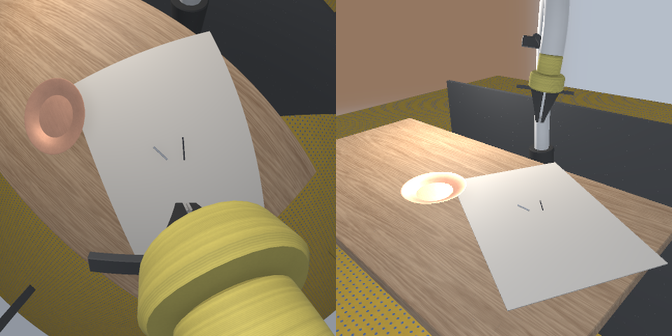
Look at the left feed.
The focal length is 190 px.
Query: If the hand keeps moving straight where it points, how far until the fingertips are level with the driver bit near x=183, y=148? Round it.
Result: The driver bit near x=183, y=148 is 24 cm ahead.
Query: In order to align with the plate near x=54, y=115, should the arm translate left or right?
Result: Going by the photo, left.
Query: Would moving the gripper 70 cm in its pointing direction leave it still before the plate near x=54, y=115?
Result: no
